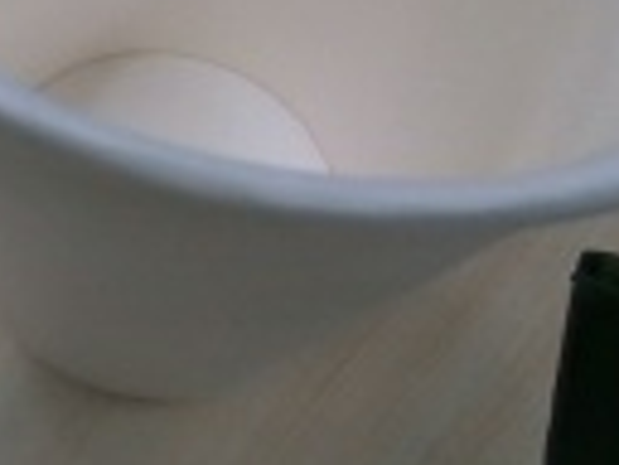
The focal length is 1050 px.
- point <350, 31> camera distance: 0.163 m
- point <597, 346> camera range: 0.098 m
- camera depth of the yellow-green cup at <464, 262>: can't see any yellow-green cup
